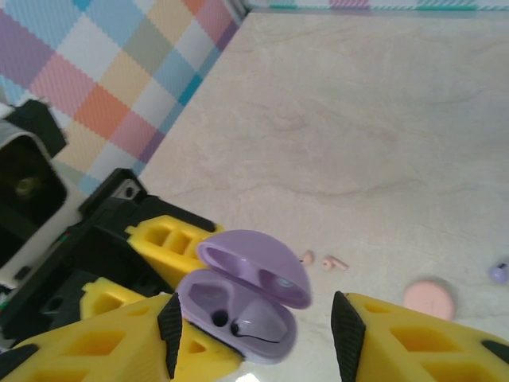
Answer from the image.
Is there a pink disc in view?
yes
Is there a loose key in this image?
no
